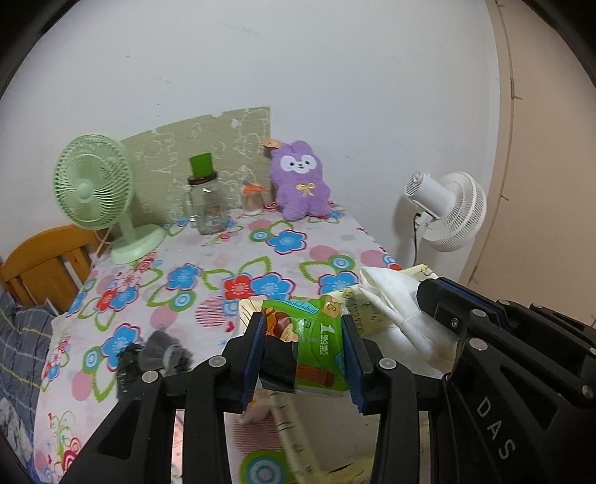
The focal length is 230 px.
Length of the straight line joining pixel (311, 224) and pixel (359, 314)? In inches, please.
13.0 in
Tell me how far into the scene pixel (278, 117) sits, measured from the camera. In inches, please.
20.6 in
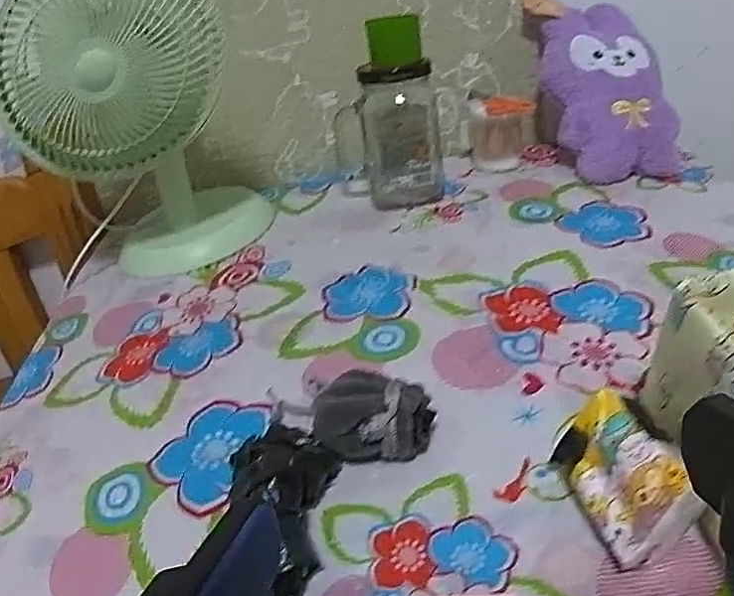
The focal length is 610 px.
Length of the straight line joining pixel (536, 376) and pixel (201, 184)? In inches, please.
20.0 in
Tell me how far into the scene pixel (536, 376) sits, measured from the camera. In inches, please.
13.9 in
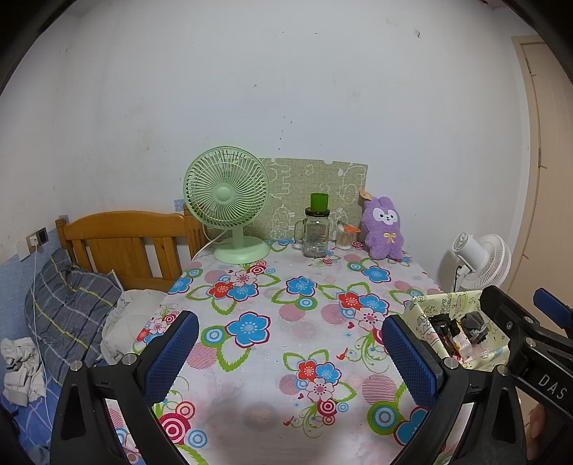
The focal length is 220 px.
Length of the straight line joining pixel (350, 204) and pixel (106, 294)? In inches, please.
39.9 in
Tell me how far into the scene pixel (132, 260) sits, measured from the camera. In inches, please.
30.3 in
